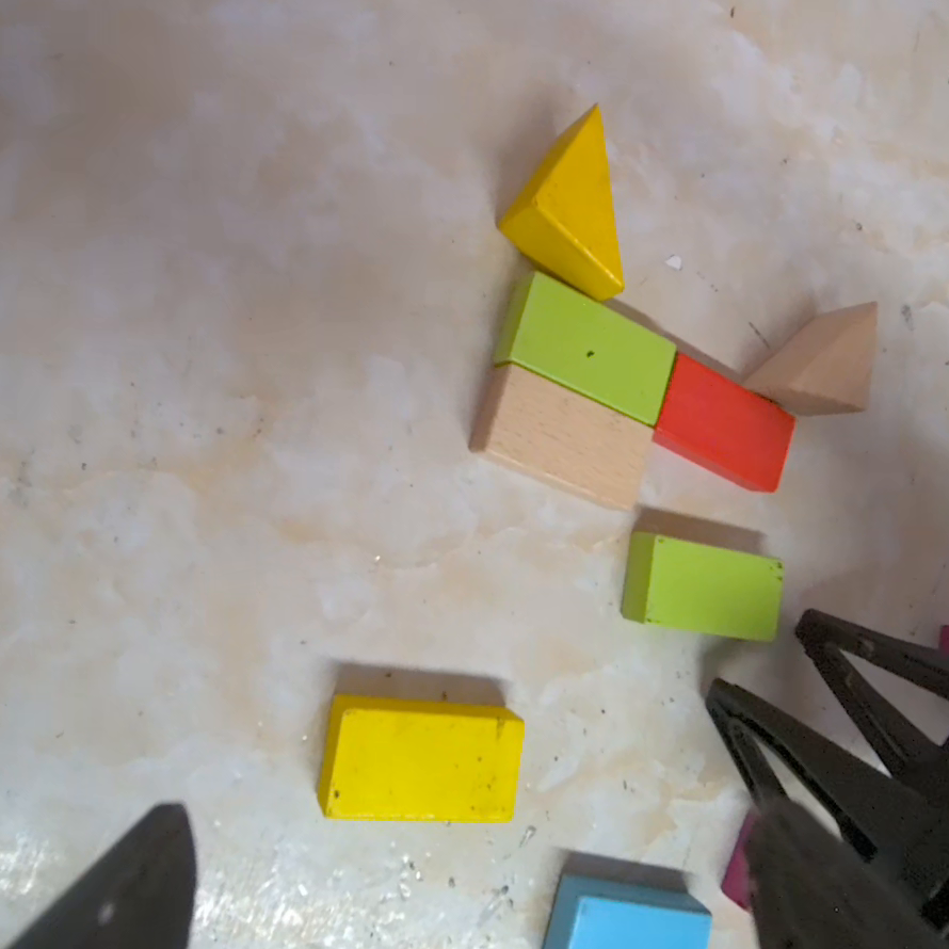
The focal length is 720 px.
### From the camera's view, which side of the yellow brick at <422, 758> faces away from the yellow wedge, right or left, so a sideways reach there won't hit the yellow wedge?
left

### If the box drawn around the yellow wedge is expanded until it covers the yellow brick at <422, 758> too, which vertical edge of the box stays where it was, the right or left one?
right

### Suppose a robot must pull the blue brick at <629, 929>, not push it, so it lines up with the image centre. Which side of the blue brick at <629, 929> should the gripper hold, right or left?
left

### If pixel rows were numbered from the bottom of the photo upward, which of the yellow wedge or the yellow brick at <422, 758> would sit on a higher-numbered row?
the yellow wedge

